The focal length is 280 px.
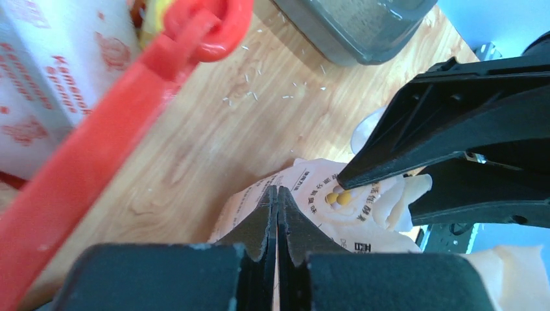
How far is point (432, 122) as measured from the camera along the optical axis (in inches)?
6.15

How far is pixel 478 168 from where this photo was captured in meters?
0.17

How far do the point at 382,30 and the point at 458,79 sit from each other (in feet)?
0.67

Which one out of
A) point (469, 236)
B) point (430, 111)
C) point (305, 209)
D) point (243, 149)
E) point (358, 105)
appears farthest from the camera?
point (469, 236)

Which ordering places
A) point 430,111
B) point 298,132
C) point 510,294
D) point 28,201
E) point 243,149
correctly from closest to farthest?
point 28,201 → point 510,294 → point 430,111 → point 243,149 → point 298,132

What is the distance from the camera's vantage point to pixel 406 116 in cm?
17.5

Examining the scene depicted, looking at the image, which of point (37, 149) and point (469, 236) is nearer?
point (37, 149)

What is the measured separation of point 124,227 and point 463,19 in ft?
2.40

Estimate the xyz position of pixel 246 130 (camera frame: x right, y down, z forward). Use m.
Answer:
(-0.040, -0.033, 0.339)

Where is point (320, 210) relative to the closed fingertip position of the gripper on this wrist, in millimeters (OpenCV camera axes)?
(28, 17, 34)

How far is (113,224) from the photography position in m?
0.27

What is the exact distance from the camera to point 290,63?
37.6 centimetres

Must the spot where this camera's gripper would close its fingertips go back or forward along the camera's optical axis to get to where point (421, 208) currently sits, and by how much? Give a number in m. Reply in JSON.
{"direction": "forward", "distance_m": 0.024}

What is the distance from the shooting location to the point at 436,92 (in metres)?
0.16

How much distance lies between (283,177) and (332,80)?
0.729 ft

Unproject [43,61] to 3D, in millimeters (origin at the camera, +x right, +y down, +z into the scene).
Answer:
(-133, -54, 155)

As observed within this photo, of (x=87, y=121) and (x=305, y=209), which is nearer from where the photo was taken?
(x=87, y=121)

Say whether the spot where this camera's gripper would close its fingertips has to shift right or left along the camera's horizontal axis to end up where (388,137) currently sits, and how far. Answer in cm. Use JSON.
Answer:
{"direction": "right", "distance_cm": 6.9}

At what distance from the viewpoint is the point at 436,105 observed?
0.529ft

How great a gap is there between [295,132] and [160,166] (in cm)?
17.0

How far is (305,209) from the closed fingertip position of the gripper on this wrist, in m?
0.05

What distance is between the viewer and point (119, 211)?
0.27m

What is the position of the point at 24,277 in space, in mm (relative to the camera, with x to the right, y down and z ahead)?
(-57, 27, 62)

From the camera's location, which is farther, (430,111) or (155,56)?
(430,111)

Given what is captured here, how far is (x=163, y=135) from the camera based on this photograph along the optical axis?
0.30m

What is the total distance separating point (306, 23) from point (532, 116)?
302 millimetres

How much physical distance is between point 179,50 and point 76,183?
1.62 inches
